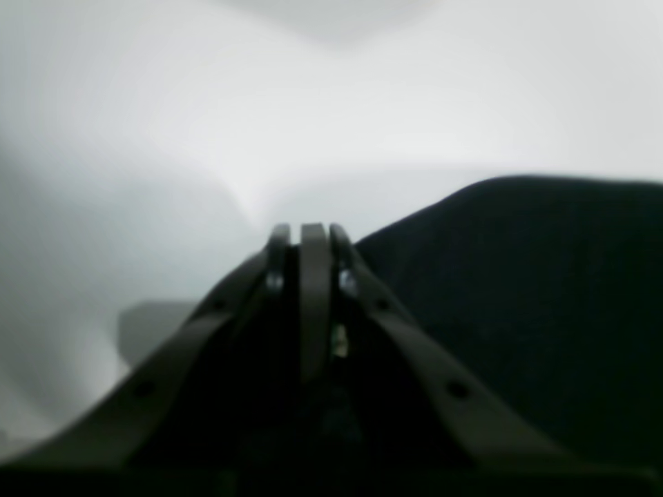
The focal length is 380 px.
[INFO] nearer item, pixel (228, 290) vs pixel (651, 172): pixel (228, 290)
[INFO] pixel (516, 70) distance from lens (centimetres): 15
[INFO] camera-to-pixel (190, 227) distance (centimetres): 15
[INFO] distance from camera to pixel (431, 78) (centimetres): 15
